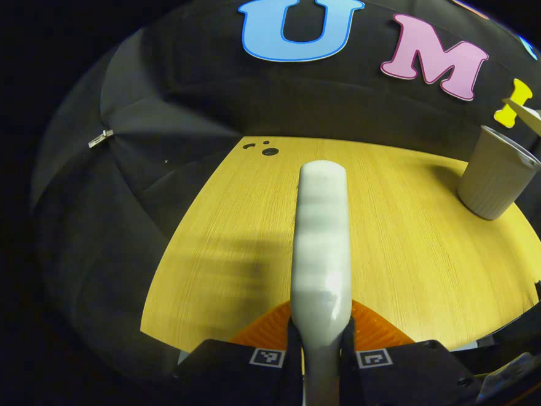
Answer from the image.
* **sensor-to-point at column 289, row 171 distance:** 0.50 m
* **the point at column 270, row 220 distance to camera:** 0.37 m
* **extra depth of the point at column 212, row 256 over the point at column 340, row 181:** 0.19 m
